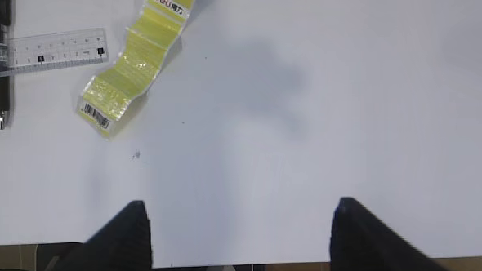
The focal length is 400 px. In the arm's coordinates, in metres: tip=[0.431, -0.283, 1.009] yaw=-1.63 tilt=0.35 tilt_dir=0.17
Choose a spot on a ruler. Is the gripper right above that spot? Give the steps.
Ruler: at (54, 51)
Going straight down, the gripper lands at: (254, 132)
Error right in the image ≈ -0.173 m
Error up in the image ≈ 0.070 m
Image right, in the arm's axes = (cos(yaw), sin(yaw)) = (cos(-1.63), sin(-1.63)) = (-0.059, -0.998)
Image up, in the arm's axes = (-sin(yaw), cos(yaw)) = (0.998, -0.059)
Move = error right × image right + error up × image up = -0.173 × (-0.059, -0.998) + 0.070 × (0.998, -0.059) = (0.080, 0.169) m
Goal = tip + move = (0.431, -0.283) + (0.080, 0.169) = (0.511, -0.114) m
Distance to move = √(0.080² + 0.169²) = 0.187 m
Lined up (within 0.02 m)? 0.187 ≥ 0.02, so no
